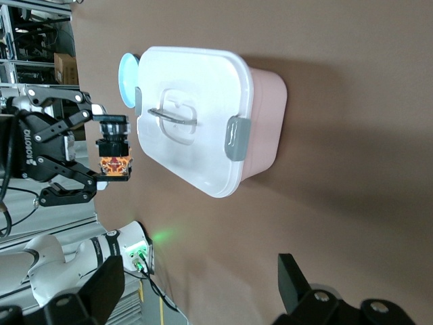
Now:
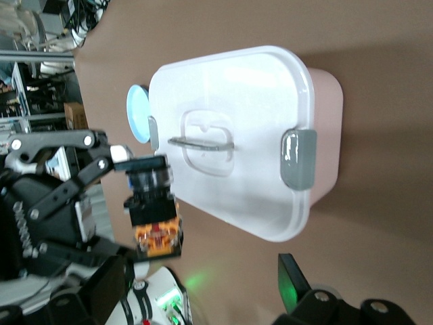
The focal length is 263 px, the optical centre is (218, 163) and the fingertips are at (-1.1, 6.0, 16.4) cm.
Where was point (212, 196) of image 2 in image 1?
[176, 158]
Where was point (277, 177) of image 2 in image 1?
[222, 150]
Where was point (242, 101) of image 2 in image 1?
[206, 89]
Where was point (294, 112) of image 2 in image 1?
[237, 104]
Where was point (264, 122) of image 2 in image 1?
[218, 108]
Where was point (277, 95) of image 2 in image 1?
[228, 89]
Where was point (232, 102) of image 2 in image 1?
[199, 88]
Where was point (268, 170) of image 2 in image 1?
[217, 144]
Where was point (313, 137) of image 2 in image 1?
[248, 125]
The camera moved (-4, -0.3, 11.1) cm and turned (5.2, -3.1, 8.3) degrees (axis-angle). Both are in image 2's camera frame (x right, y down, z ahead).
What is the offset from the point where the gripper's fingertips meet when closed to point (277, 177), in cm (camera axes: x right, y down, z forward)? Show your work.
In image 1: (222, 150)
Lens distortion: small
With the camera's turn undone = (222, 150) rotated by (-5.2, 3.1, -8.3) degrees = (236, 172)
Parallax in x = 236 − 277 = -41 px
Pixels from centre = 236 − 218 = 18 px
Depth = (focal length × move right − pixels from centre × move ahead) ÷ parallax = (263 × (-4) − 18 × 11.1) ÷ (-41) = (-1052 − 199.8) ÷ (-41) = -1251.8 ÷ (-41) = 30.5 cm
Right of the camera = (x − centre x) × depth ÷ focal length = (277 − 218) × 30.5 ÷ 263 = 6.8 cm
Down from the camera = (y − centre y) × depth ÷ focal length = (177 − 163) × 30.5 ÷ 263 = 1.6 cm
From the fingertips = (right, down, depth) − fingertips = (6.8, 1.6, 30.5) − (-1.1, 6.0, 16.4) = (7.9, -4.4, 14.1) cm
Between the fingers? no
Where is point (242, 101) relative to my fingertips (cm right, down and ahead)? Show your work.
In image 1: (206, 89)
Lens distortion: small
With the camera's turn undone = (206, 89) rotated by (-5.2, 3.1, -8.3) degrees = (212, 116)
Parallax in x = 212 − 242 = -30 px
Pixels from centre = 212 − 218 = -6 px
Depth = (focal length × move right − pixels from centre × move ahead) ÷ parallax = (263 × (-4) − (-6) × 11.1) ÷ (-30) = (-1052 − (-66.6)) ÷ (-30) = -985.4 ÷ (-30) = 32.8 cm
Right of the camera = (x − centre x) × depth ÷ focal length = (242 − 218) × 32.8 ÷ 263 = 3.0 cm
Down from the camera = (y − centre y) × depth ÷ focal length = (101 − 163) × 32.8 ÷ 263 = -7.7 cm
From the fingertips = (right, down, depth) − fingertips = (3.0, -7.7, 32.8) − (-1.1, 6.0, 16.4) = (4.1, -13.7, 16.4) cm
Between the fingers? no
